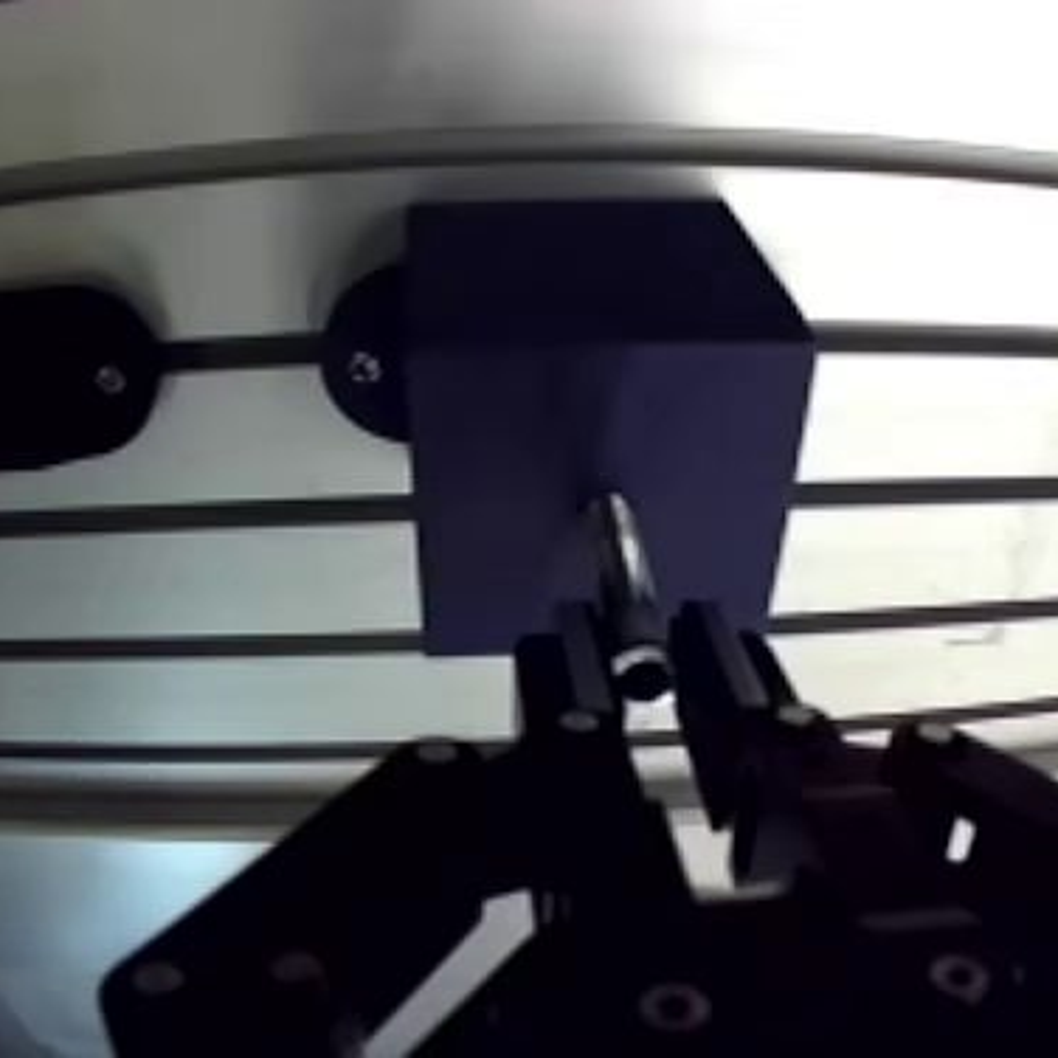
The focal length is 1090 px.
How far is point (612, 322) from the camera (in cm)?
19.1
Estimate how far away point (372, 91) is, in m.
0.22
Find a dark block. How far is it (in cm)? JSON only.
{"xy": [609, 327], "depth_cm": 19.0}
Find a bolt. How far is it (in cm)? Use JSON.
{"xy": [156, 977], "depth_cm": 9.2}
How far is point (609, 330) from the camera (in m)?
0.19
